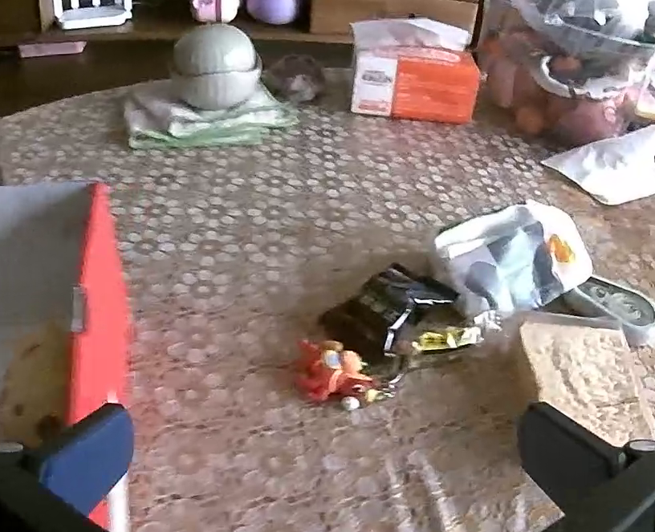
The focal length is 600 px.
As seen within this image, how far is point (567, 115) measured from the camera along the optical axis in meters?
0.60

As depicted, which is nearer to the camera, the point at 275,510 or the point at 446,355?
the point at 275,510

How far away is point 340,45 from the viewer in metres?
1.75

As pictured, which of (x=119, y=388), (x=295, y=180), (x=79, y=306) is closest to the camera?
(x=79, y=306)

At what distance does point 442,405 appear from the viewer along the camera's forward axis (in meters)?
0.35

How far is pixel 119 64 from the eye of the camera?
6.046ft

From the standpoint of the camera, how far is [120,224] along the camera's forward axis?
46.3cm

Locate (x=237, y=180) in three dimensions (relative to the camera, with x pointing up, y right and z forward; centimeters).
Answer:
(7.4, -7.8, 51.9)

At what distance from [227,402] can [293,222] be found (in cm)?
18.0

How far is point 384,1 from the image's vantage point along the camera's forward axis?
1.64 metres

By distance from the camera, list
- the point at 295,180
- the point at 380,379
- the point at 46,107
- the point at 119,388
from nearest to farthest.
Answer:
the point at 119,388 → the point at 380,379 → the point at 295,180 → the point at 46,107

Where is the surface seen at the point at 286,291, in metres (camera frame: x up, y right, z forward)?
(-0.018, -0.028, 0.419)

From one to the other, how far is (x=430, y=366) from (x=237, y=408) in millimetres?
124

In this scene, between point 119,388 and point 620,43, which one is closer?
point 119,388

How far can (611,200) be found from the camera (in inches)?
21.44

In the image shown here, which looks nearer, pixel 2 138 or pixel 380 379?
pixel 380 379

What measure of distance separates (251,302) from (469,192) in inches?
9.32

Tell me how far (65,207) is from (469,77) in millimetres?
435

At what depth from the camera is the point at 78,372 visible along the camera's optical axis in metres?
0.22

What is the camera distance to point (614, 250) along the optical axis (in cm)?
48.9

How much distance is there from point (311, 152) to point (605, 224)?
286 millimetres

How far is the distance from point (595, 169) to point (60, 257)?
499 millimetres

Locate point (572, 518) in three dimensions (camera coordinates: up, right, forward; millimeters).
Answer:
(-35, 34, 73)
